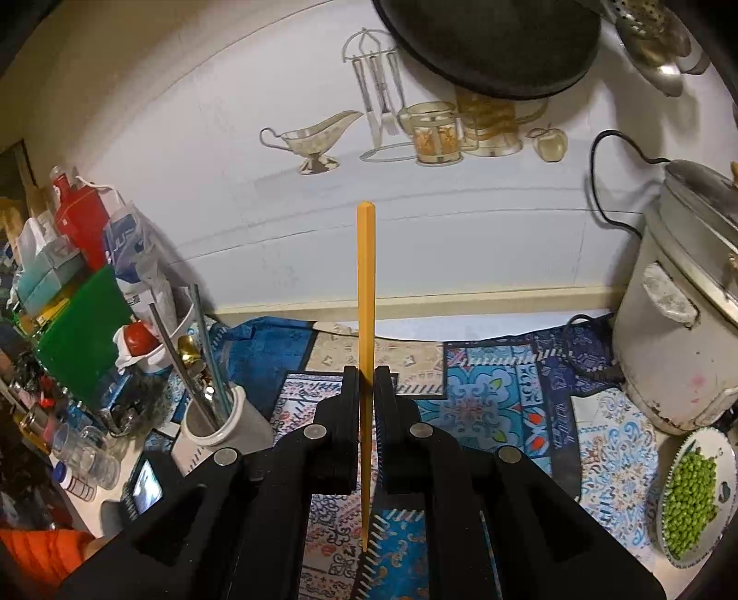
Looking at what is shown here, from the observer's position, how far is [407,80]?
0.757 feet

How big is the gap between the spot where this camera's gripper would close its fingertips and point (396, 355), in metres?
0.284

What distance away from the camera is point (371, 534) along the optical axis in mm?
226

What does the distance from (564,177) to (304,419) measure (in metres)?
0.462

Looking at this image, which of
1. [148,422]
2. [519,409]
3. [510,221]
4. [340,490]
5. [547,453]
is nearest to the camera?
[340,490]

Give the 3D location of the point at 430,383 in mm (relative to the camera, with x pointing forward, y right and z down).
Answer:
(357, 92, 103)

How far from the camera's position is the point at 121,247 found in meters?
0.326

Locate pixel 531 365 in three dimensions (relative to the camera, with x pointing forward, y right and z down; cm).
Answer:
(32.7, 23.0, 8.1)

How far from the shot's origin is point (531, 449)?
247 millimetres

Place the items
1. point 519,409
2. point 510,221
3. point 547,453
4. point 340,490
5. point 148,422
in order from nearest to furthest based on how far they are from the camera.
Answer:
point 340,490
point 547,453
point 519,409
point 510,221
point 148,422

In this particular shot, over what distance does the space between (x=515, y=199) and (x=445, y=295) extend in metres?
0.177

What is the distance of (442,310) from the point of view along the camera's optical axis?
0.415 m

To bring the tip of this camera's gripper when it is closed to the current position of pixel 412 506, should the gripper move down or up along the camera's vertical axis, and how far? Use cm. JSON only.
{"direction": "down", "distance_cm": 17.5}

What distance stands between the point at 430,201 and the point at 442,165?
50 millimetres

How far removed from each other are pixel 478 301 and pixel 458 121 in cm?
25.0

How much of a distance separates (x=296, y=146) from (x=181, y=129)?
0.646 ft

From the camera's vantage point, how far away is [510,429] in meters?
0.275

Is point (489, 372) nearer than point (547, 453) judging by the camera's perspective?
No

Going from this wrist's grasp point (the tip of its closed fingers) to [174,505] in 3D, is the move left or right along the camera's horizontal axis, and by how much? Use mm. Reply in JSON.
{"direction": "left", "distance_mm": 46}

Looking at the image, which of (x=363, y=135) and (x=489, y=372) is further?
(x=489, y=372)

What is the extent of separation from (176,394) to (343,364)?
0.334 meters

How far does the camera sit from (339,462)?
0.070 meters

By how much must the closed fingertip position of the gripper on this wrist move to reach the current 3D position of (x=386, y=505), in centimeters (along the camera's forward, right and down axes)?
(12.0, 2.7, 17.7)

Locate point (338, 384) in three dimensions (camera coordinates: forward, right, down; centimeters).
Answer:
(39.2, -3.1, 11.2)

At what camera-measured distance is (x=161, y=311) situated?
1.306 ft

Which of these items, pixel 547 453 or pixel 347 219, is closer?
pixel 547 453

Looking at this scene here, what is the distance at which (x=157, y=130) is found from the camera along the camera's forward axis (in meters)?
0.298
